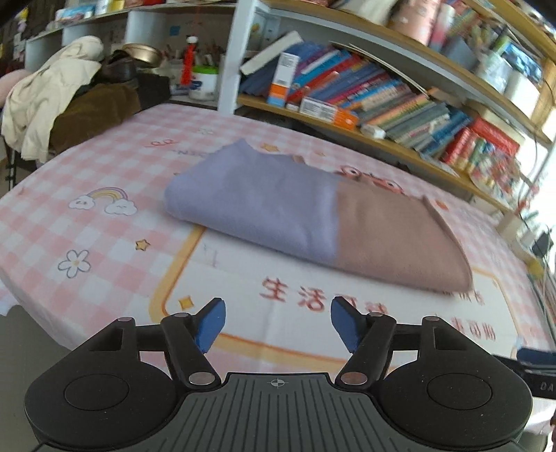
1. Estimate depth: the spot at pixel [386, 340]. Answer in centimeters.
7.8 centimeters.
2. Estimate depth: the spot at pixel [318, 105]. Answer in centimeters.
58.0 centimeters.
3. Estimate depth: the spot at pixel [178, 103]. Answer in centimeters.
66.3 centimeters.
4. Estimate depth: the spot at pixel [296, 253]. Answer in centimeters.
27.0 centimeters.
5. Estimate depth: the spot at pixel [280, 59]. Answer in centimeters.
52.0 centimeters.
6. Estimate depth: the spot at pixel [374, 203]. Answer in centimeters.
36.2 centimeters.
